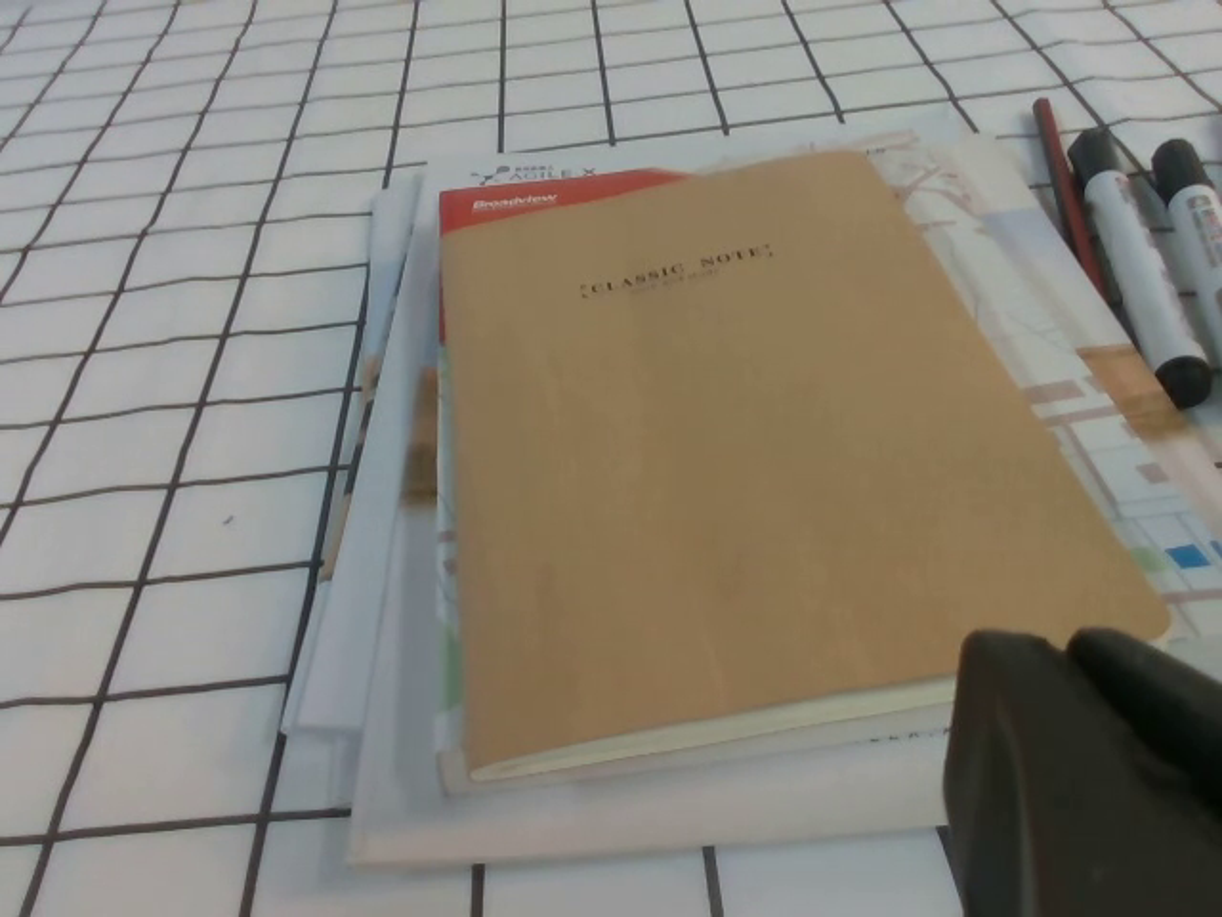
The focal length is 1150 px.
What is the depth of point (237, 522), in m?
0.332
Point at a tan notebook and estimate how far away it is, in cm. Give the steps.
Position in the image: (757, 472)
Edges: (456, 503), (1026, 404)
Apparent size = sqrt((1026 - 456)^2 + (503 - 404)^2) = 579 px
Real size: about 14.0 cm
Distance = focal length * real size / apparent size = 1150 * 14.0 / 579 = 27.8 cm
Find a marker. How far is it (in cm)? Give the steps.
Position in the image: (1169, 344)
Edges: (1118, 278), (1161, 259)
Apparent size = sqrt((1161 - 1118)^2 + (278 - 259)^2) = 47 px
Real size: about 1.4 cm
Distance = focal length * real size / apparent size = 1150 * 1.4 / 47 = 34.3 cm
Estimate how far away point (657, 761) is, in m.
0.236
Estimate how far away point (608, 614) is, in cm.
25.0
